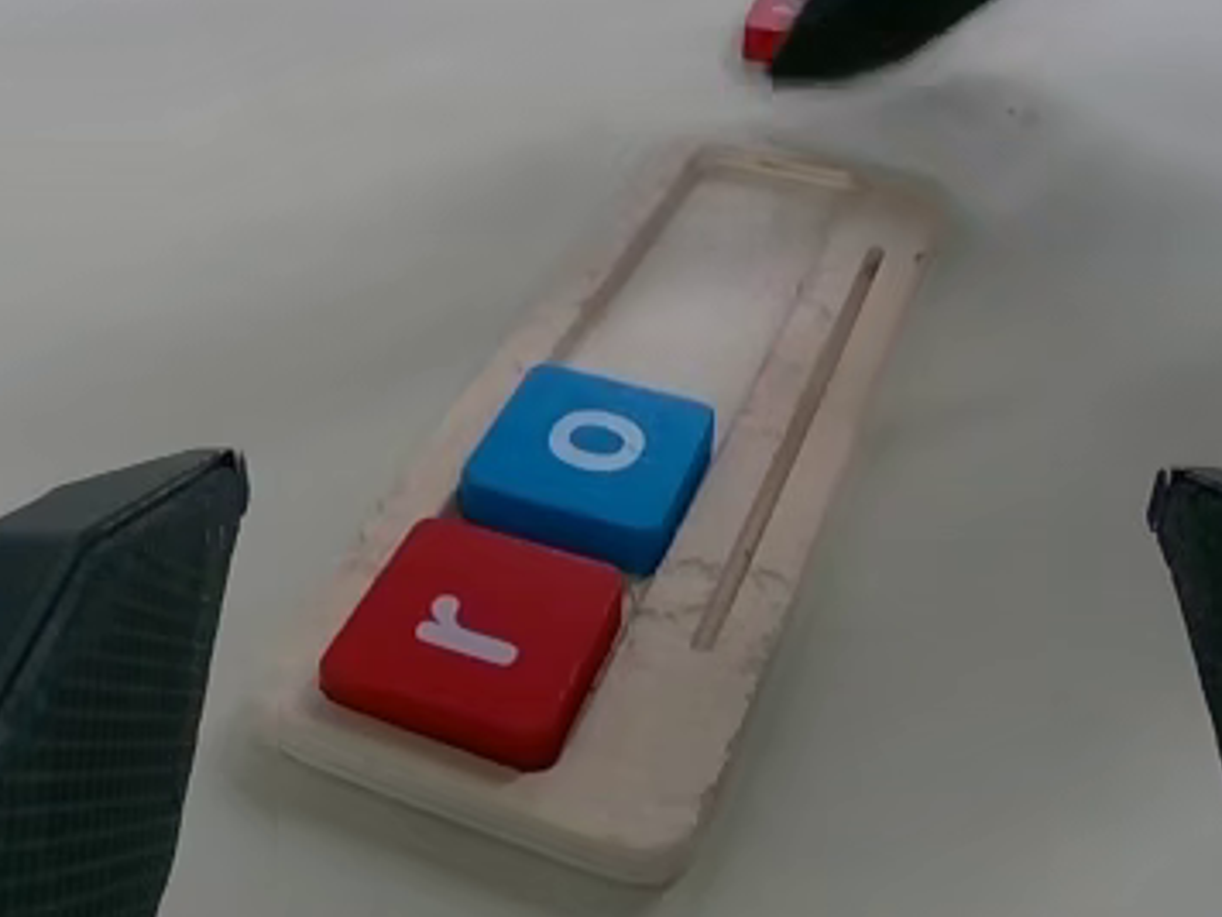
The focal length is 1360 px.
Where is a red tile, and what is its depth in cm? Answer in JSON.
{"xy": [475, 647], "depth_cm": 18.2}
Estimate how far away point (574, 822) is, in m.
0.171
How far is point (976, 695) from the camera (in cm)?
20.0
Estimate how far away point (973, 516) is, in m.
0.231
